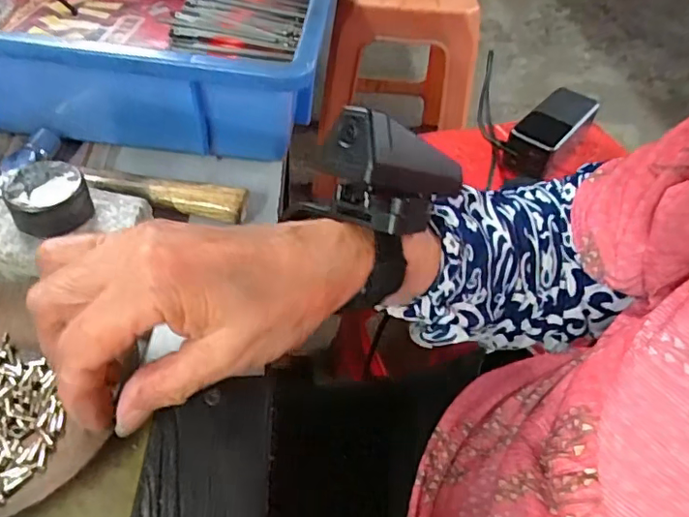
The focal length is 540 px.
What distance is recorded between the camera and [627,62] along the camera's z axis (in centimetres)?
204.6

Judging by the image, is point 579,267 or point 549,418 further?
point 579,267

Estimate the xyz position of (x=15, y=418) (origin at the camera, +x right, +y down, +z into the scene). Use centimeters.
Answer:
(-13.8, 6.7, 22.3)

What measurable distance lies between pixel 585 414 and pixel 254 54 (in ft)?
1.217

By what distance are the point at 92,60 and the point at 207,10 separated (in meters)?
0.204

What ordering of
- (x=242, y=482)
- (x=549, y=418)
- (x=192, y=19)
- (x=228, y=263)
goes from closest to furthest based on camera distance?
(x=228, y=263) → (x=242, y=482) → (x=549, y=418) → (x=192, y=19)

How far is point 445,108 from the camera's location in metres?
1.222

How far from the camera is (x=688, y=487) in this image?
0.178 meters

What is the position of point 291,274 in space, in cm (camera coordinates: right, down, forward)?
(-2.0, 0.6, 20.7)

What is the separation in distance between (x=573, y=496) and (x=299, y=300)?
12.9cm

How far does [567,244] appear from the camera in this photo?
31.5 centimetres

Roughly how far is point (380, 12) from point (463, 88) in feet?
0.831

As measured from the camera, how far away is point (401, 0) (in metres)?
1.046

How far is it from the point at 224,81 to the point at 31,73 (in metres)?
0.123

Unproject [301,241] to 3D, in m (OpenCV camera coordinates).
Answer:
(-0.018, -0.007, 0.218)

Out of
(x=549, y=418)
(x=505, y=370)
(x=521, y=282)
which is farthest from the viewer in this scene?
(x=505, y=370)

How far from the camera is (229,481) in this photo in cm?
21.9

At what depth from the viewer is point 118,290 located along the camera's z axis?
0.608 feet

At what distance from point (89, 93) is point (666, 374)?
1.128 ft

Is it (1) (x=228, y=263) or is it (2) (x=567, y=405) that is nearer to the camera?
(1) (x=228, y=263)

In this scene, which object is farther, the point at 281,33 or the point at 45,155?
the point at 281,33

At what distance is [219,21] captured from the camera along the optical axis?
1.540ft

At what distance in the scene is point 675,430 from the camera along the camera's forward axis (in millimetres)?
189
